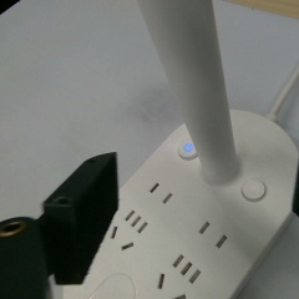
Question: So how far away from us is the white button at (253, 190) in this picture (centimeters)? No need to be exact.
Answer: 16 cm

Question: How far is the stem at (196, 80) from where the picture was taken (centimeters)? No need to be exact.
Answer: 10 cm

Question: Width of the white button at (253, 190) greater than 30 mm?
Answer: no

